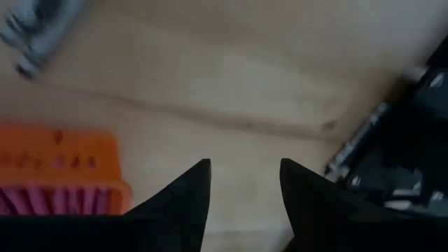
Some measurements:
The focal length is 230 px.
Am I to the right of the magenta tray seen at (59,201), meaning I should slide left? yep
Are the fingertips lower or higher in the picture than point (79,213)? higher
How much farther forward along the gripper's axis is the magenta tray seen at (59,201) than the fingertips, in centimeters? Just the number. 2
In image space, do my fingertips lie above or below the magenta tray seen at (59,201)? above
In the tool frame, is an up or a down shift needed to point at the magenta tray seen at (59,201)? down
